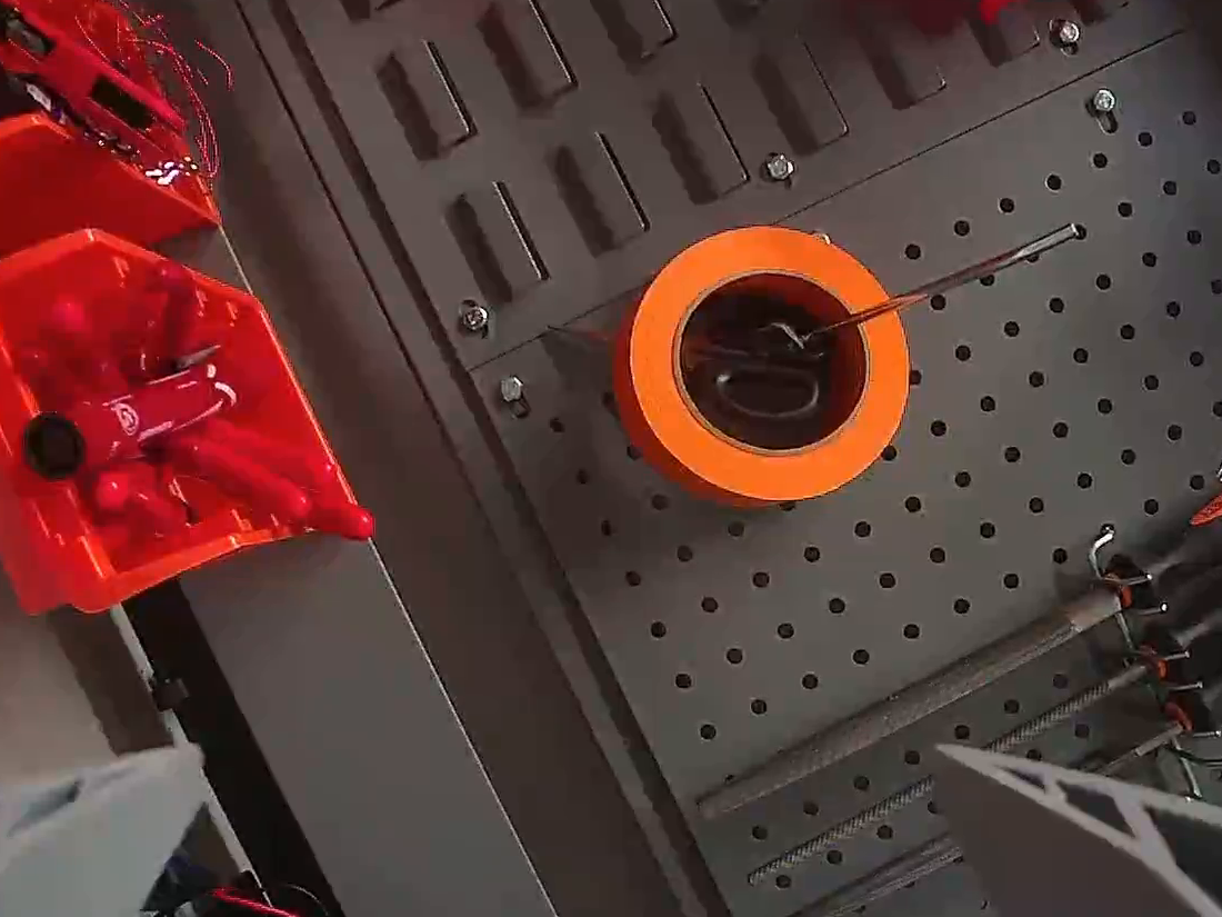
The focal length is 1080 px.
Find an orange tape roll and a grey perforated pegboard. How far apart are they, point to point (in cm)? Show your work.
Orange tape roll: at (742, 417), depth ≈ 44.1 cm
Grey perforated pegboard: at (554, 49), depth ≈ 48.0 cm
Offset in the image plane ≈ 18.5 cm
Depth offset = 48.0 - 44.1 = 3.9 cm
Total distance = √(offset in the image plane² + depth offset²) = √(18.5² + 3.9²) = 18.9 cm
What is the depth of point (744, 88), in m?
0.481
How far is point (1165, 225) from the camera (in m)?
0.479
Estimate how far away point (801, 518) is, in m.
0.480
